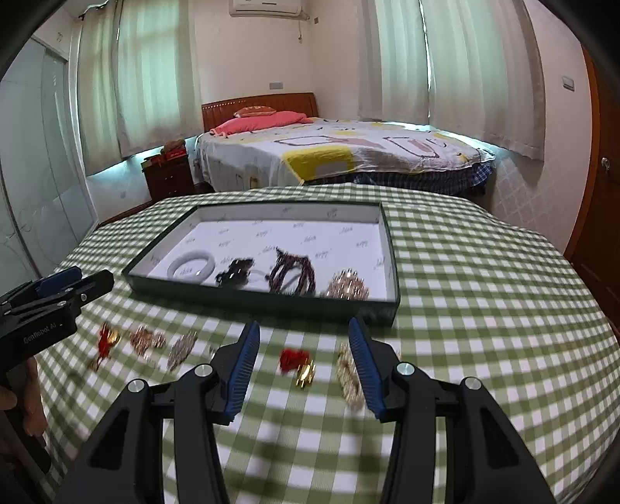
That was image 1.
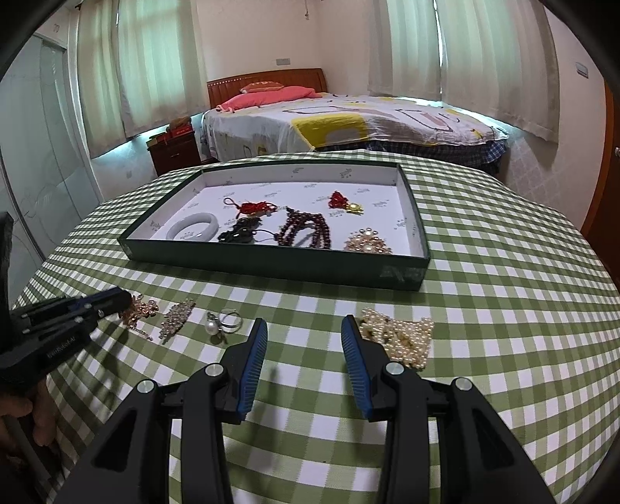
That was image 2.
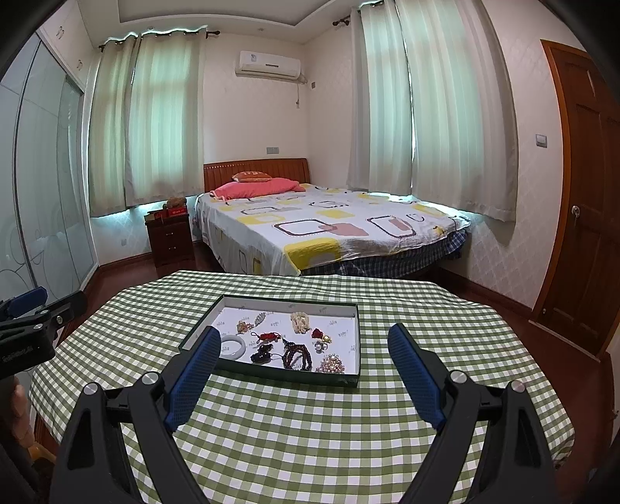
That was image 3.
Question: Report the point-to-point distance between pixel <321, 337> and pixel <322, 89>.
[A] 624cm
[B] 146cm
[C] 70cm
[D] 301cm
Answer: D

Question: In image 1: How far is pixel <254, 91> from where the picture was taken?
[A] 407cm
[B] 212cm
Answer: B

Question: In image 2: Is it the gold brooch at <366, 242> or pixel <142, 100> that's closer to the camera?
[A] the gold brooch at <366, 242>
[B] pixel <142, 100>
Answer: A

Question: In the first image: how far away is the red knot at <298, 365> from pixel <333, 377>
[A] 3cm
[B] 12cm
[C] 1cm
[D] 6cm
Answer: A

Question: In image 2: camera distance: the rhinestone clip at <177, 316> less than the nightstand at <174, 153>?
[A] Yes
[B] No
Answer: A

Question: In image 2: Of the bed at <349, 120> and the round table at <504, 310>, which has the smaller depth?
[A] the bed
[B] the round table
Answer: B

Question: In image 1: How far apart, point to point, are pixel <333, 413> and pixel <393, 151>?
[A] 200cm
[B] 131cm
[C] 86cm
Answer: C

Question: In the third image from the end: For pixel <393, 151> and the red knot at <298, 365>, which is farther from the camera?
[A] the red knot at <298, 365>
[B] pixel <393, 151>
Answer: B

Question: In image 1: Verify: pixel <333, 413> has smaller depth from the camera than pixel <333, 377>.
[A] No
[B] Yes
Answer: B

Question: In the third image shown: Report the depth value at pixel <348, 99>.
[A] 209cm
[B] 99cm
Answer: A

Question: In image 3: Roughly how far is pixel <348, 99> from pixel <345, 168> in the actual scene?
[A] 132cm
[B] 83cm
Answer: B

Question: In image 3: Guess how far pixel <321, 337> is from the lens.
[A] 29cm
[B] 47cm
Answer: B

